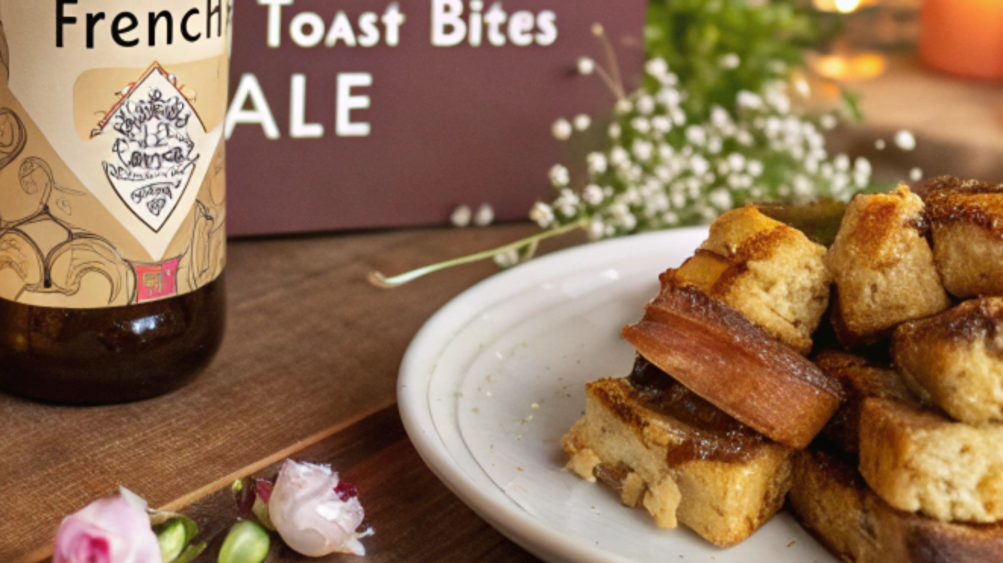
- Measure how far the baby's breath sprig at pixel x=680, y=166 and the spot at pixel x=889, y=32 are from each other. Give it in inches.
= 9.9
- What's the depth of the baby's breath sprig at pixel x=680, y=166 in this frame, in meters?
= 0.659
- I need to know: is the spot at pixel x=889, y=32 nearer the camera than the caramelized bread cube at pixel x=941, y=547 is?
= no
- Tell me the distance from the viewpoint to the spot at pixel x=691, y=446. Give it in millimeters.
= 500
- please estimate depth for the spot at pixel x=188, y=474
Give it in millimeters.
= 531
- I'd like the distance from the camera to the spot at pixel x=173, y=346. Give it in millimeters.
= 556
